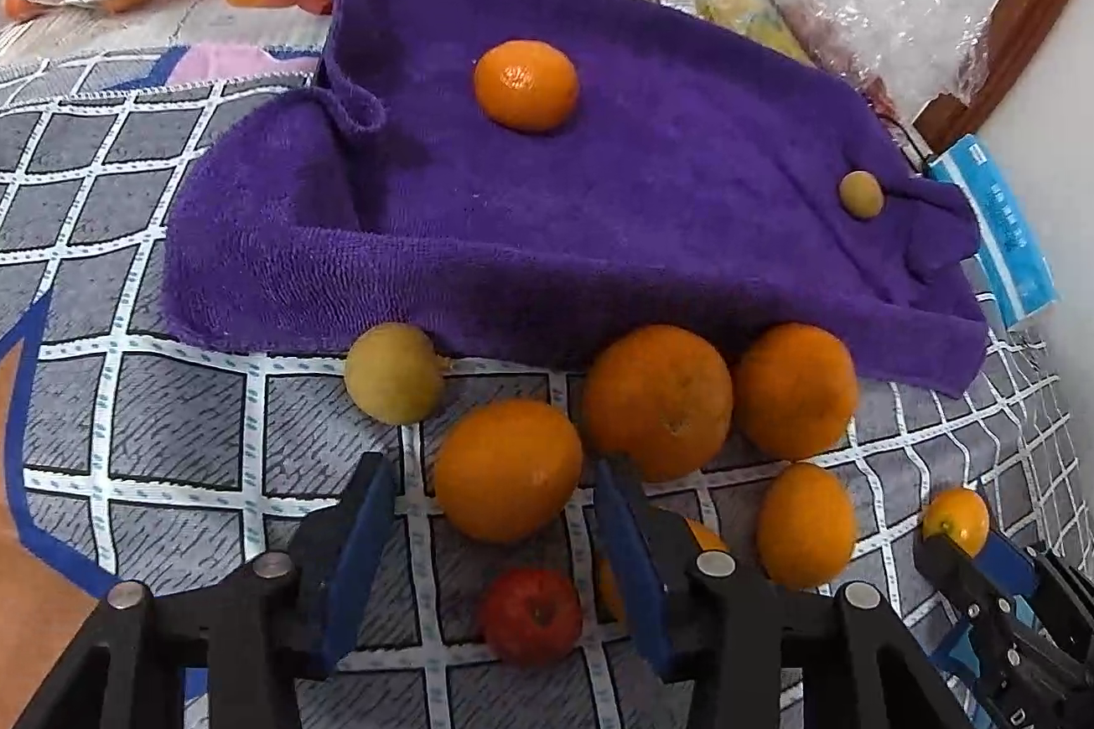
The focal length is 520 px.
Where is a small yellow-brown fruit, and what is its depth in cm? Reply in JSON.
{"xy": [394, 371], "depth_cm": 11.9}
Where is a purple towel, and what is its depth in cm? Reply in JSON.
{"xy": [352, 204], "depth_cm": 14.1}
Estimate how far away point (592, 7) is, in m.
0.236
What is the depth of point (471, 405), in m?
0.138
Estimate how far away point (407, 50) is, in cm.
20.7
